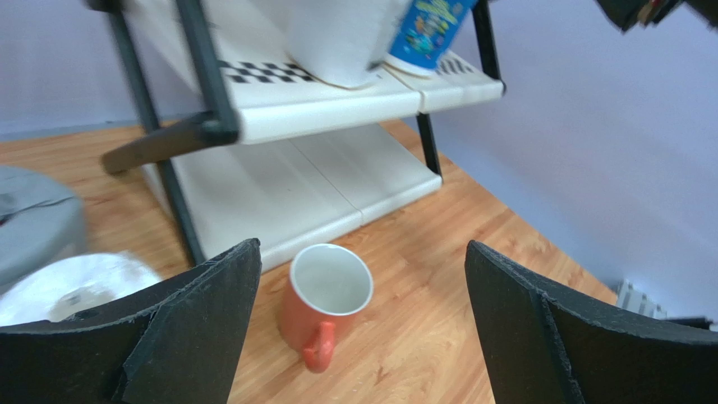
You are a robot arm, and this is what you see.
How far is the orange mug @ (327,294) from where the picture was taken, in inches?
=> Approximately 16 in
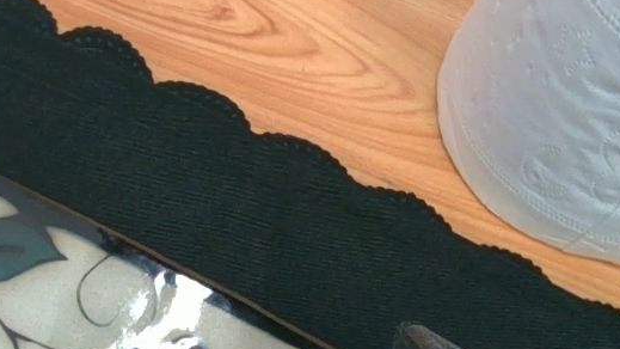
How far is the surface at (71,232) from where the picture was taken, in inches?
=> Approximately 8 in
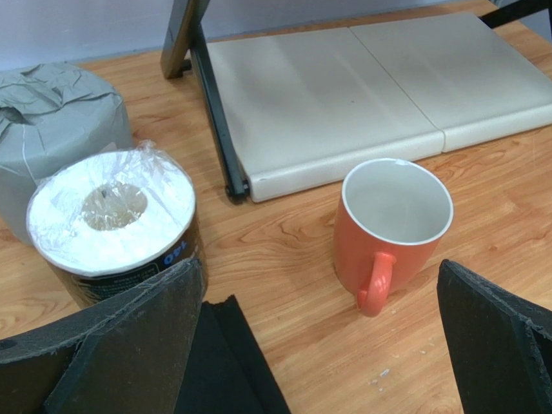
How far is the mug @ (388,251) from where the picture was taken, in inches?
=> Approximately 11 in
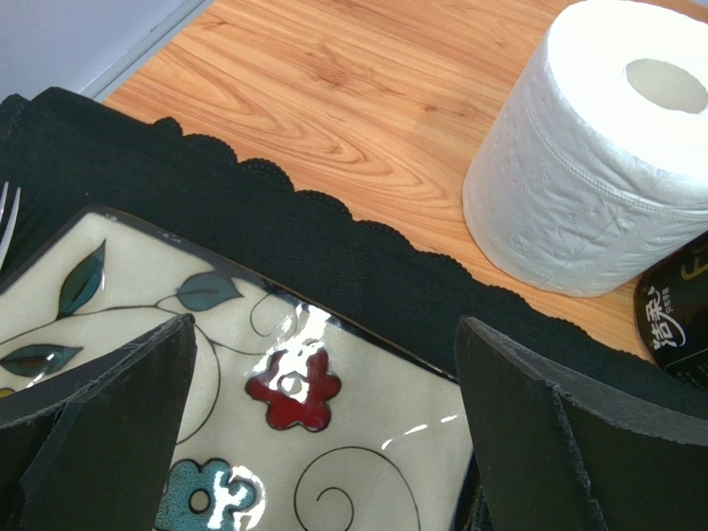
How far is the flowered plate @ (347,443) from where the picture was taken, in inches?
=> Approximately 8 in
